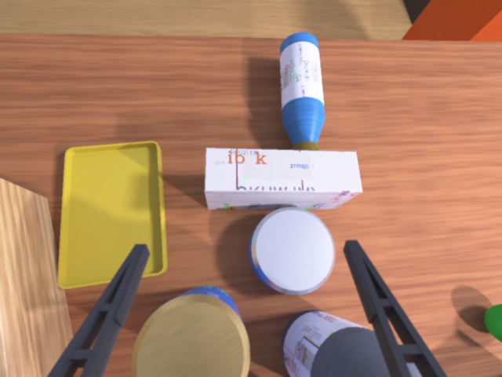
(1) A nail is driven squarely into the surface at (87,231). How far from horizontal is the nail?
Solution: 90 deg.
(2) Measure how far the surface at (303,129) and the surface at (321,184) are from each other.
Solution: 8 centimetres.
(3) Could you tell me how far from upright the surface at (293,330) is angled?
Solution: 0 deg.
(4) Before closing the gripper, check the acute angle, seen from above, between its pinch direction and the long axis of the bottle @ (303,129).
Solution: 89 deg.
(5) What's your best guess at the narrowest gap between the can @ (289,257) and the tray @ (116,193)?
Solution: 8 centimetres.
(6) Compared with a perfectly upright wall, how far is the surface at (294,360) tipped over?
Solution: 0 deg.
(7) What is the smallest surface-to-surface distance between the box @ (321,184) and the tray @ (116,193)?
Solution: 5 centimetres.
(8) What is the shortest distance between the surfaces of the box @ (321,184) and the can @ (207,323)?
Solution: 8 centimetres.
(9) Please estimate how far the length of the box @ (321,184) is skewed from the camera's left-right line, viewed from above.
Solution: 1 deg.
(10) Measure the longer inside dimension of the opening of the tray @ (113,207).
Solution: 14 centimetres.
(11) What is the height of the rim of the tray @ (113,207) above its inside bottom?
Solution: 1 centimetre.
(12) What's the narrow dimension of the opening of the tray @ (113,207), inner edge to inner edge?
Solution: 9 centimetres.
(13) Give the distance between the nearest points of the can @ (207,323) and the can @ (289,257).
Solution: 3 centimetres.
